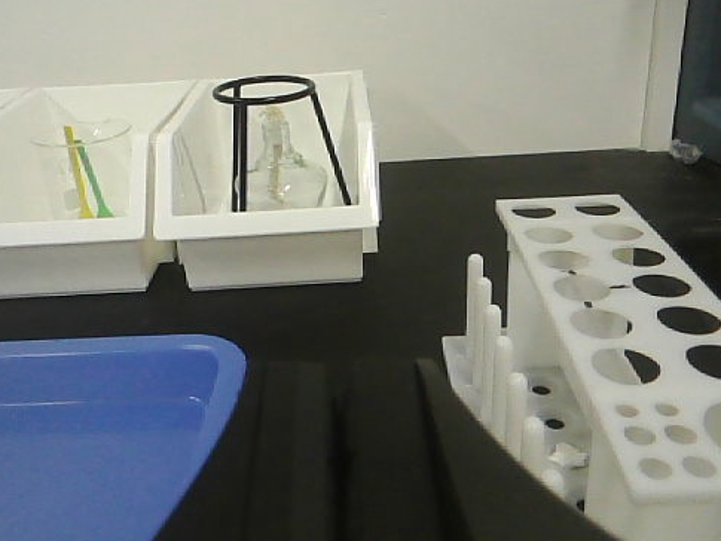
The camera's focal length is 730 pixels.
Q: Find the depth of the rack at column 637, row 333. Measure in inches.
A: 11.6 in
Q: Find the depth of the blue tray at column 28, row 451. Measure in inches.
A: 15.7 in
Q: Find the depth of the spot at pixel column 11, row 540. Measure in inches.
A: 13.6 in
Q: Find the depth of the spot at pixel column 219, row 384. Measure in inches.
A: 15.3 in
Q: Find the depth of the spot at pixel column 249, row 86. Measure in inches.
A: 24.2 in
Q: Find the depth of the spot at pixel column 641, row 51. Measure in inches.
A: 28.8 in
